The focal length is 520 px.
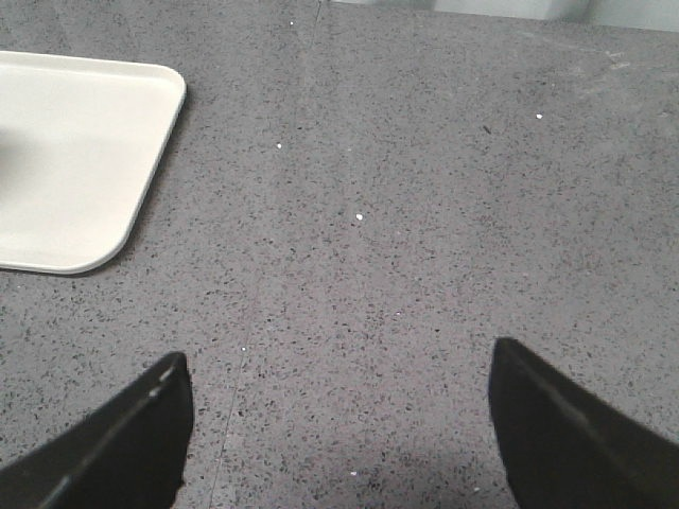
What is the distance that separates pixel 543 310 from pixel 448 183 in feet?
0.401

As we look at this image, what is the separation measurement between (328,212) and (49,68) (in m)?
0.296

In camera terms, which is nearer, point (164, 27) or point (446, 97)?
point (446, 97)

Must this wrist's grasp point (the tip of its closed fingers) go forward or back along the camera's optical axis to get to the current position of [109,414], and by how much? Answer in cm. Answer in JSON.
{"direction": "back", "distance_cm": 3.0}

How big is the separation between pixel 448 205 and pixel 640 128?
0.204m

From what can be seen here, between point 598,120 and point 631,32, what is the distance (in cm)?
16.4

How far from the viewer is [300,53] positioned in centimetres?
50.9

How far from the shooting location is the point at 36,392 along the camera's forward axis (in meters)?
0.299

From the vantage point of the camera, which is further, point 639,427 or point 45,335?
point 45,335

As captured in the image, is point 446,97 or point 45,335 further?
point 446,97

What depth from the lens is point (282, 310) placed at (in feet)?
1.108

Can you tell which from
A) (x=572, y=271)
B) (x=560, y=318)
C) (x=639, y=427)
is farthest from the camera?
(x=572, y=271)

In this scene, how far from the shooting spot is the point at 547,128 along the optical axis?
0.457 meters

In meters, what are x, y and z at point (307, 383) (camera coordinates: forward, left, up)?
(0.309, 0.017, -0.083)

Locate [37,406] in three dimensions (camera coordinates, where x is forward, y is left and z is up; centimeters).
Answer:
(29.5, 16.7, -9.2)

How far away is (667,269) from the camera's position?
371mm

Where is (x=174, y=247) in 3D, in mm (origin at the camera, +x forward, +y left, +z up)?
(364, 112, -4)

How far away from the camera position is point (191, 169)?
40.9 cm

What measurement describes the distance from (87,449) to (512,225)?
357mm

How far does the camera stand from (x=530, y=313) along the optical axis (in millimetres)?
345

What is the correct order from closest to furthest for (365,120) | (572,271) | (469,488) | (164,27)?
(469,488) < (572,271) < (365,120) < (164,27)

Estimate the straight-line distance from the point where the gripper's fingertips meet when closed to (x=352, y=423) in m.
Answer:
0.193

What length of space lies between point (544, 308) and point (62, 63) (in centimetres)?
45.1

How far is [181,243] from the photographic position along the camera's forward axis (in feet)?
1.202

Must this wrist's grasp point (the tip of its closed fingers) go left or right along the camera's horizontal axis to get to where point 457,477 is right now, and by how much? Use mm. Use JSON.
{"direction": "right", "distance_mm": 62}

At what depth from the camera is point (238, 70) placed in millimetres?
488

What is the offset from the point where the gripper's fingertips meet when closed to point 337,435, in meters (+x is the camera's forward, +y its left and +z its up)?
(0.176, 0.002, -0.076)
